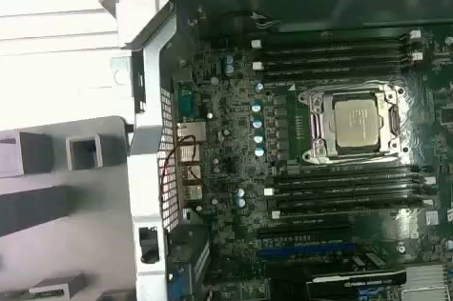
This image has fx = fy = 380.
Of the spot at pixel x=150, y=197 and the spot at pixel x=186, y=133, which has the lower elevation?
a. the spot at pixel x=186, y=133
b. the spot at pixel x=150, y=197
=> a
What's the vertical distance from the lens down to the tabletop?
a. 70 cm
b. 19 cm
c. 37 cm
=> c
